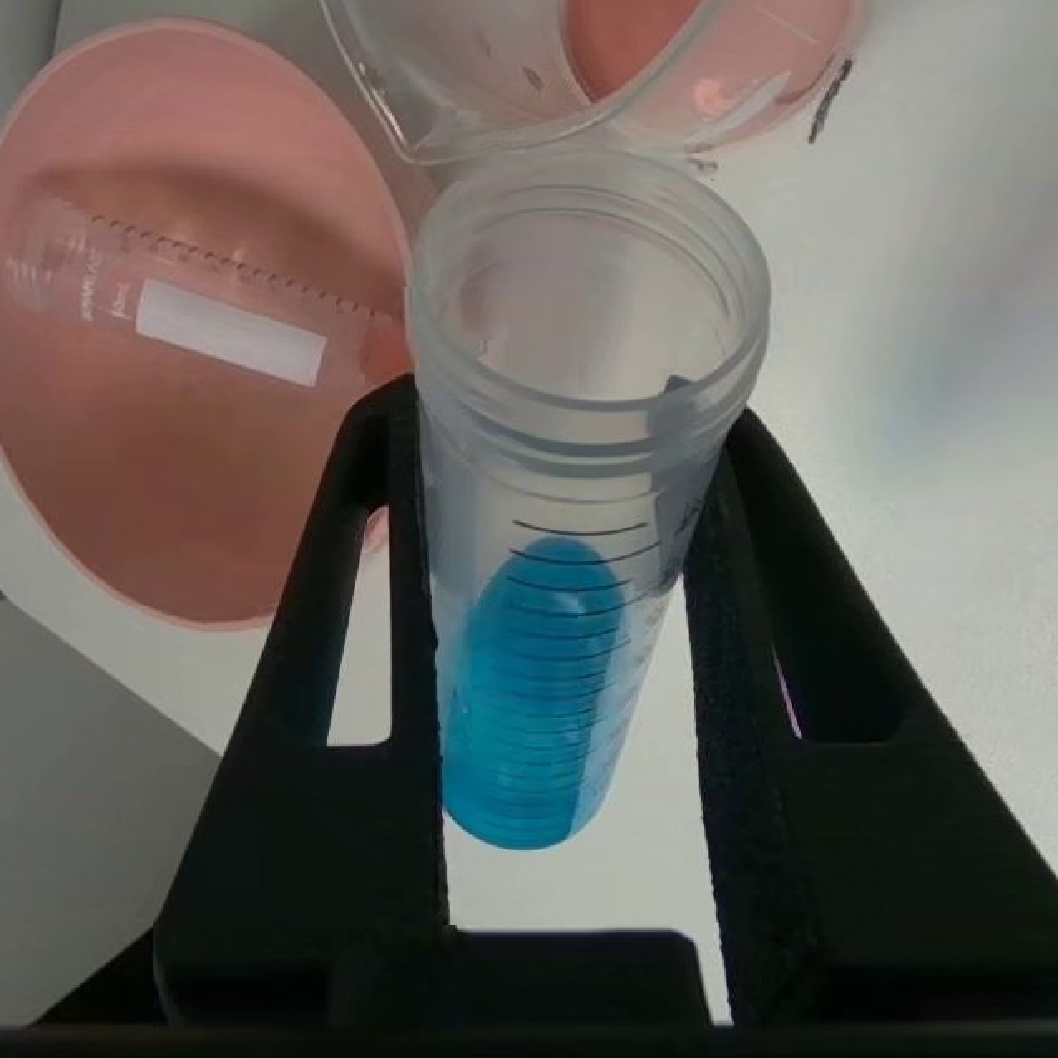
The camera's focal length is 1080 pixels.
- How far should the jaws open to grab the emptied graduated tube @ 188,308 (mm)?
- ~28 mm
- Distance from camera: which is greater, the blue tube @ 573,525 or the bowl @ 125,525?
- The bowl
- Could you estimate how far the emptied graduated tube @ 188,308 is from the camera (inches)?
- ~11.1 in
